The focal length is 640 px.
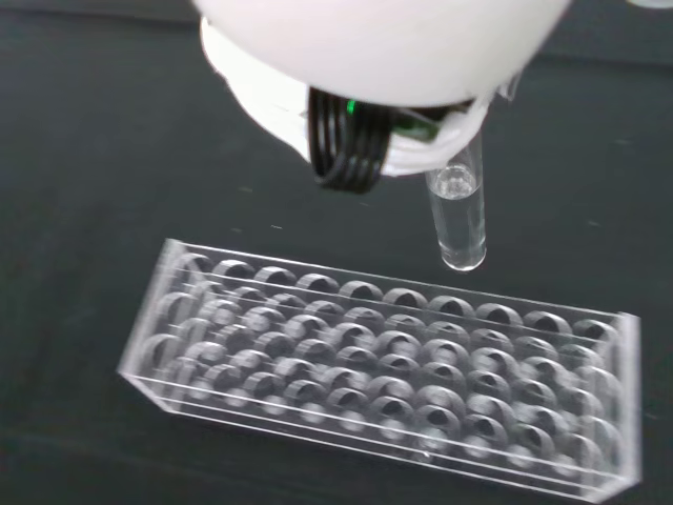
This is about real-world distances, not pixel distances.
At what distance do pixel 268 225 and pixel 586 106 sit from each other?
24.9 centimetres

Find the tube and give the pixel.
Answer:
(460, 216)

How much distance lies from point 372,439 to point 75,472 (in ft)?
0.568

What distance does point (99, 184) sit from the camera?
47.0cm

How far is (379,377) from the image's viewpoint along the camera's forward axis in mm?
385

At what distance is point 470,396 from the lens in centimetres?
37.7

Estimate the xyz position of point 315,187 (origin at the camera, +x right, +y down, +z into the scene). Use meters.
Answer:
(-0.017, -0.047, 0.457)

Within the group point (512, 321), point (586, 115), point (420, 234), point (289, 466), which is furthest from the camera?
point (586, 115)

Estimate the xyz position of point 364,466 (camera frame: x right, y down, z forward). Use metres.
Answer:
(0.014, 0.121, 0.365)

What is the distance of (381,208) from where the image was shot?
44.6cm

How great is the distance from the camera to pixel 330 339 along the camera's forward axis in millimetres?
398

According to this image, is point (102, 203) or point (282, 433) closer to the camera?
point (282, 433)

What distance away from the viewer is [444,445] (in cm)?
36.5

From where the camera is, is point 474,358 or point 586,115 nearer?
point 474,358

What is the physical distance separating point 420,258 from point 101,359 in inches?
8.41

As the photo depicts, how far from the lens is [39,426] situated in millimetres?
389

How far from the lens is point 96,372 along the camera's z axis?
1.320ft

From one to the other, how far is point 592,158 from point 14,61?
461 millimetres
